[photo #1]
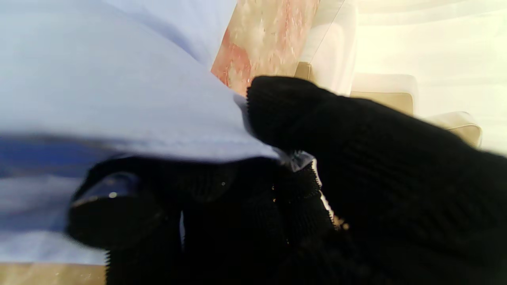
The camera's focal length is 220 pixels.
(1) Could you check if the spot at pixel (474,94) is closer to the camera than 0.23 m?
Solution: No
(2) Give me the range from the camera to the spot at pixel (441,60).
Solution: The camera is 0.424 m from the spot at pixel (441,60).
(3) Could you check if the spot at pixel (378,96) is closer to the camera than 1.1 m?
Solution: Yes
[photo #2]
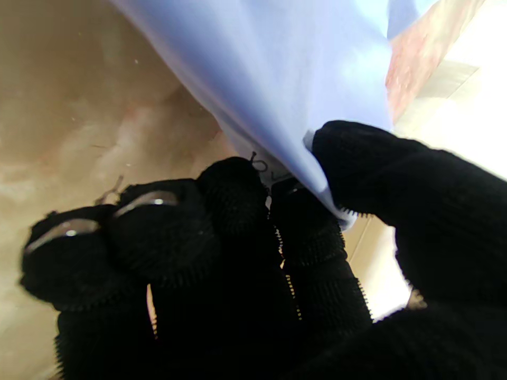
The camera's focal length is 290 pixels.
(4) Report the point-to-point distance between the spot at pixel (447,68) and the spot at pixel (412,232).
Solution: The distance is about 0.668 m.
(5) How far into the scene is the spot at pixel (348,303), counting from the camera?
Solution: Maybe 0.090 m.
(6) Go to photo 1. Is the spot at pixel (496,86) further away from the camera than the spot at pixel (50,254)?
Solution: Yes
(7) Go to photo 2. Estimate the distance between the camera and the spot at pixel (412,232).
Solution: It's roughly 0.063 m from the lens.
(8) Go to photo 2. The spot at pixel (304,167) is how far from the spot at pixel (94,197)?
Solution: My estimate is 0.115 m.
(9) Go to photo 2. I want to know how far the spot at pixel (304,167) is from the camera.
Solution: I'd estimate 0.083 m.
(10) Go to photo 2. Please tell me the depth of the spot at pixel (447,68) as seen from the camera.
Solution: I'd estimate 0.568 m.
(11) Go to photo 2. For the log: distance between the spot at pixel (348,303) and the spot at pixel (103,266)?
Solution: 0.070 m
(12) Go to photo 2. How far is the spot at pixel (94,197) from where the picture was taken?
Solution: It's roughly 0.147 m from the lens.
